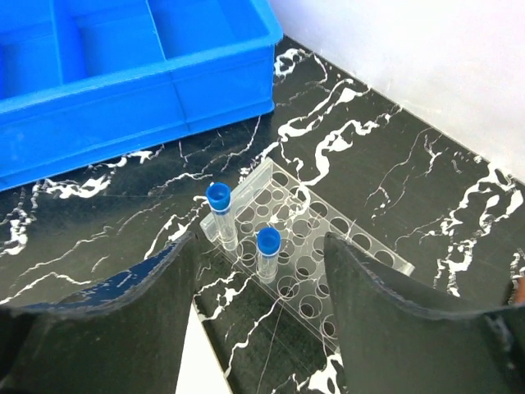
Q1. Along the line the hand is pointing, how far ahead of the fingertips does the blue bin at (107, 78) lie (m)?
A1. 0.124 m from the fingertips.

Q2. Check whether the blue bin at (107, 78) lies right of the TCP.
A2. No.

